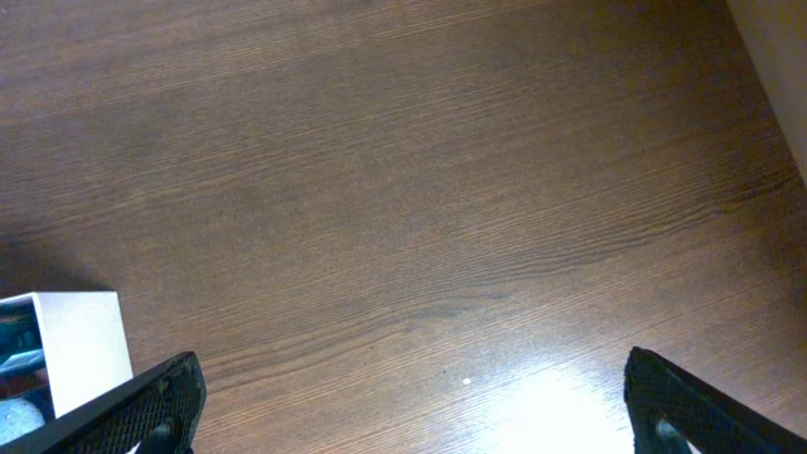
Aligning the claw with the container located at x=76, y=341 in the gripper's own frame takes 8.6 inches left and 4.4 inches down.
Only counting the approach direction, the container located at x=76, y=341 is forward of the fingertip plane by 5.6 inches.
